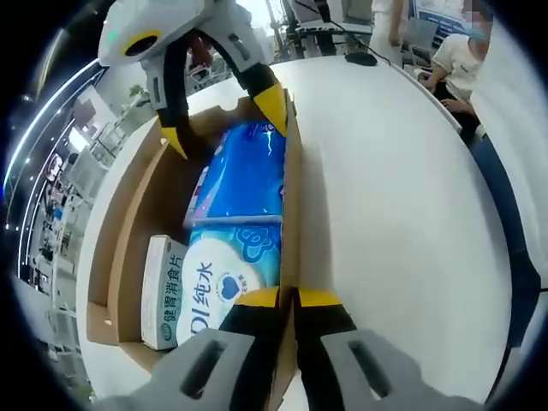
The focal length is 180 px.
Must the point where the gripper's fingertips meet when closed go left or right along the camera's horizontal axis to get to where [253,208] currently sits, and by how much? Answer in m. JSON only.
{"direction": "left", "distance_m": 0.021}

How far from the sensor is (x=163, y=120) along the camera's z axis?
0.13m

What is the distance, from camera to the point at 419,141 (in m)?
0.20

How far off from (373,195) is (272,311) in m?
0.16

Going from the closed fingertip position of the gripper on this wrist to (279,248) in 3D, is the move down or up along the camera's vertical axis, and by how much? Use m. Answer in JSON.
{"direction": "up", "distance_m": 0.023}

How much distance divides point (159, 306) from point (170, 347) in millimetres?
47

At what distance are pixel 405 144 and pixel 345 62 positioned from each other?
1.239ft

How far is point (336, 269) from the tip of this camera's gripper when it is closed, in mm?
64

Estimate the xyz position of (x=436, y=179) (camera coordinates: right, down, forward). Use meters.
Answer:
(0.194, -0.040, 0.167)

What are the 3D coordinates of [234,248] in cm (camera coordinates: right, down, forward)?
(-3.7, 2.9, 13.1)

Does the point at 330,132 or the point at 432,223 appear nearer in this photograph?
the point at 432,223

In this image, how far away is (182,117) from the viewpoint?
142 mm

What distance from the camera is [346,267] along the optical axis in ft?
0.52

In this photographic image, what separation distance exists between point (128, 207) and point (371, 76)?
584 millimetres

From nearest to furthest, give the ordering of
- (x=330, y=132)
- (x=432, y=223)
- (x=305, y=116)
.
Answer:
(x=432, y=223)
(x=330, y=132)
(x=305, y=116)

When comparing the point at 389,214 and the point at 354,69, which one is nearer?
the point at 389,214

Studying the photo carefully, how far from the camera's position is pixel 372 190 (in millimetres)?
186

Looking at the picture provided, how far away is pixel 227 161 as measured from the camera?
17.7 centimetres

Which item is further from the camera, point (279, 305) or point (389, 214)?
point (389, 214)

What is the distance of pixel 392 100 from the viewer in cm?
25.1

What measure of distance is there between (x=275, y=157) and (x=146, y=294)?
0.18 m

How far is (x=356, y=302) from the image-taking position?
0.14m

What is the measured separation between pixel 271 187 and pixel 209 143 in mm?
145

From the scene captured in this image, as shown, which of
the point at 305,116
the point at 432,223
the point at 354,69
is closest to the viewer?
the point at 432,223

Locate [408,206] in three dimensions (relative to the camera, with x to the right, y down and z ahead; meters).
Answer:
(0.138, -0.004, 0.165)

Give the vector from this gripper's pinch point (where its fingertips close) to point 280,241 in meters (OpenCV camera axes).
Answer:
(0.001, -0.029, 0.006)

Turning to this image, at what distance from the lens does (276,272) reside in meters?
0.12
